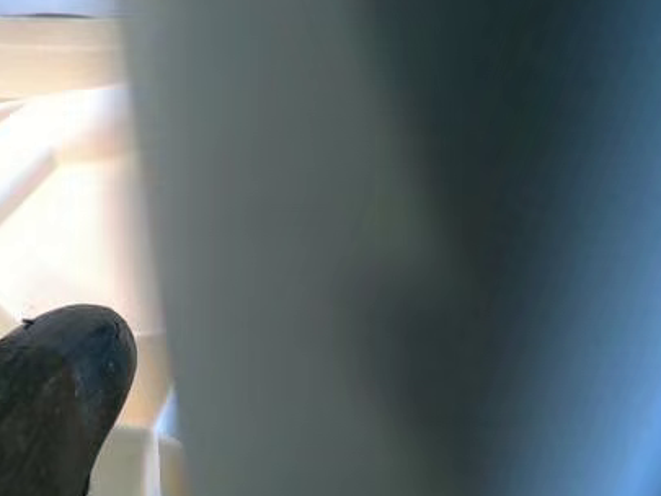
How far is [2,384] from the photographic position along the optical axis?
65 mm

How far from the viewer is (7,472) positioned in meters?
0.061

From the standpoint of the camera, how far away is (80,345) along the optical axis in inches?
3.03

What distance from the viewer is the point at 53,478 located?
0.074 metres

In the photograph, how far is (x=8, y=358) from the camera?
6.9 cm

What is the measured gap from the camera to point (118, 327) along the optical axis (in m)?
0.101

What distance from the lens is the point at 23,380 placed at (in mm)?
66
